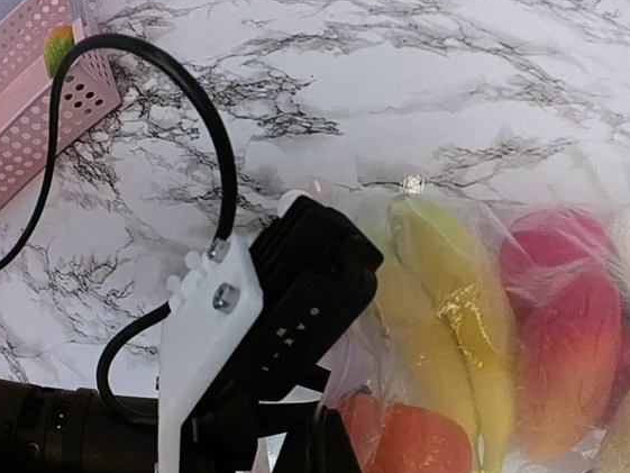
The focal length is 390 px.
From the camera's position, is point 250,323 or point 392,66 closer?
point 250,323

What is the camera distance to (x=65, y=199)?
0.33 meters

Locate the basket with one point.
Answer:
(3, 125)

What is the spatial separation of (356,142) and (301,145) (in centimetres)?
4.3

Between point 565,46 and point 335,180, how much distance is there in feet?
0.86

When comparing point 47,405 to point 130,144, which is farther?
point 130,144

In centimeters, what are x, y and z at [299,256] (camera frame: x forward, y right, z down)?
(9.5, -0.4, 0.5)

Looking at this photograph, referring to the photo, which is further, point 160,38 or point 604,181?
point 160,38

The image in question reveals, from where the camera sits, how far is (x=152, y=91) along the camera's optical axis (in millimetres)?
337

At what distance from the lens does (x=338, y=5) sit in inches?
12.89

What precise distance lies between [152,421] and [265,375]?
4.8 centimetres

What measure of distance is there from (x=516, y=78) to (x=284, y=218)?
290 mm

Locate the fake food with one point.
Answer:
(448, 291)

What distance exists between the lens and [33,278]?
312mm

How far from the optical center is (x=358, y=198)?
0.28 m

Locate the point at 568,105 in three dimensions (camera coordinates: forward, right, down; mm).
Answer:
(271, 219, -112)

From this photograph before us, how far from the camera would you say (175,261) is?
0.29 m

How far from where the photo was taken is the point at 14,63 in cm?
36.9

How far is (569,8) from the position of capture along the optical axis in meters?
0.29
